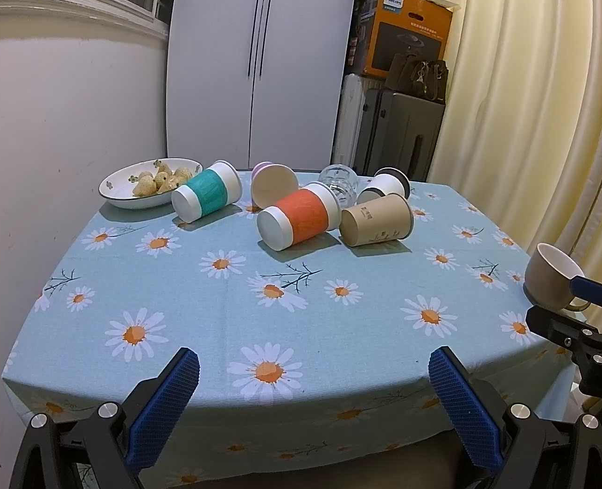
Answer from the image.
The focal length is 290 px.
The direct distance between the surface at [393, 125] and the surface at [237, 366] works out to 1.27 m.
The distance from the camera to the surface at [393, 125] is 1.20 m.
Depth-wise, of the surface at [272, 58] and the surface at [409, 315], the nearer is the surface at [409, 315].
